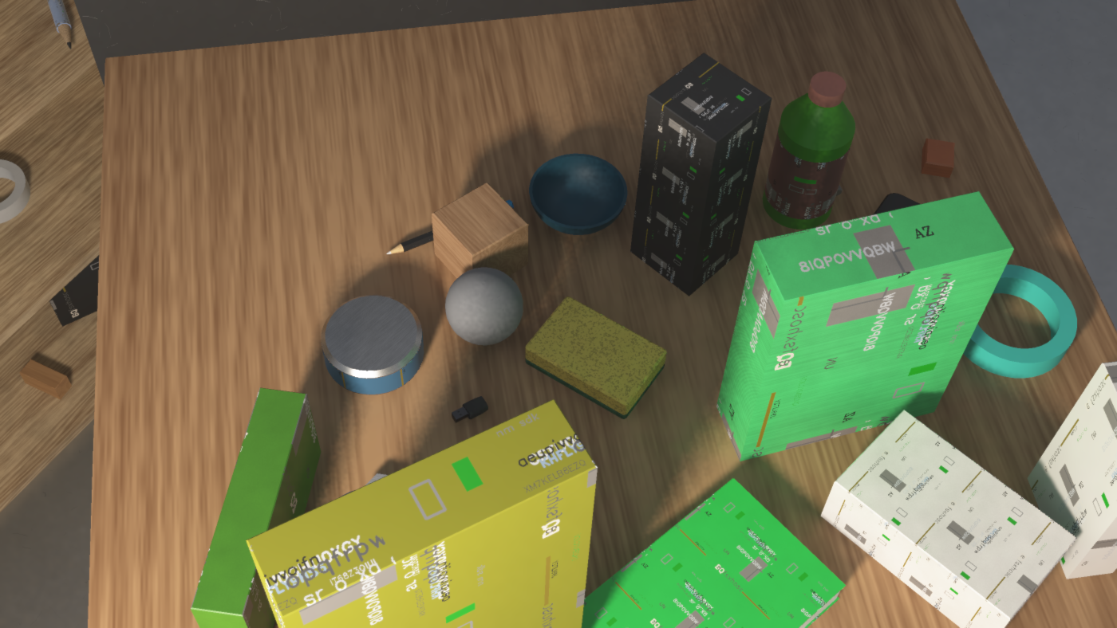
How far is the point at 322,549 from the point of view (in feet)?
2.391

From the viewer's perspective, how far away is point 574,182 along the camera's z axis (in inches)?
50.29

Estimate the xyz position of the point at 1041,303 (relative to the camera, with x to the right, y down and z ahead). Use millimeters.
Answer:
(430, -10, 1208)

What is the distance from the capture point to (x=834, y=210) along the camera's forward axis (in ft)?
4.184

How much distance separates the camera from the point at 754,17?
1423mm

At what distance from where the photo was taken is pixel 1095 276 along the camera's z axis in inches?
90.43

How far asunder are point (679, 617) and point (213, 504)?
38.0cm

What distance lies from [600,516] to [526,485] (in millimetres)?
343

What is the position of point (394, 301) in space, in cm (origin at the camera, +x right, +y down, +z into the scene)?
(-14.0, -1.1, 116.0)

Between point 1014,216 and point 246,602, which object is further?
point 1014,216

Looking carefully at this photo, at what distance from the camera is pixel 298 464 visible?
1041 millimetres

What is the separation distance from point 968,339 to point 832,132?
0.223m

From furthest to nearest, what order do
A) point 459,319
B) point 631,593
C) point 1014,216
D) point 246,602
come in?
point 1014,216 > point 459,319 > point 631,593 > point 246,602

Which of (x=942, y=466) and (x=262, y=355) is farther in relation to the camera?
(x=262, y=355)

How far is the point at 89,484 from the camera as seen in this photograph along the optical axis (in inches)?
79.71

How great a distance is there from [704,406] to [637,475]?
0.293 ft

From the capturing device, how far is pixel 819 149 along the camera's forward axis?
3.843ft
